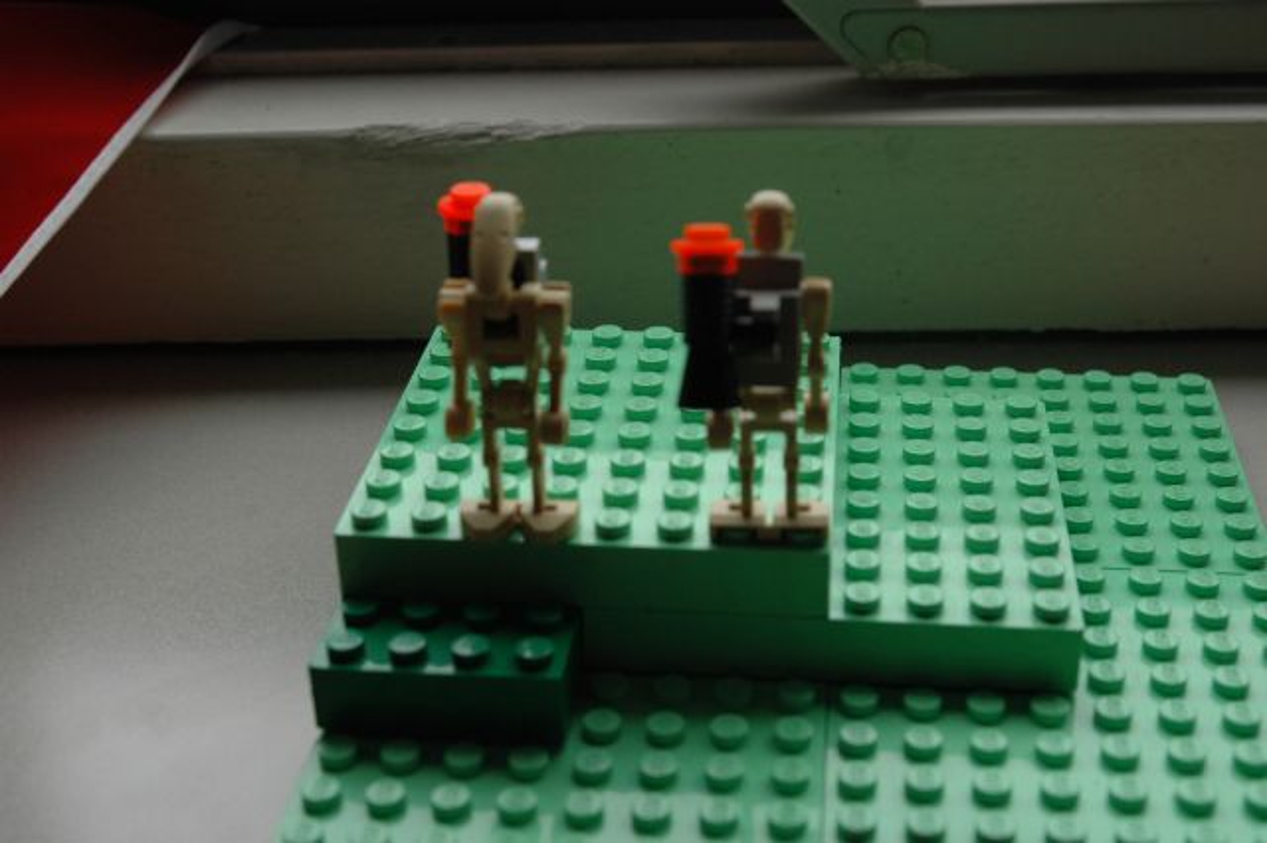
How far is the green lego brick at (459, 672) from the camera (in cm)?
25.7
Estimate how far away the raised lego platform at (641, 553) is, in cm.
28.7
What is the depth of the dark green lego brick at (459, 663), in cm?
25.7
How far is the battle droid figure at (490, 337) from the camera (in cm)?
25.2
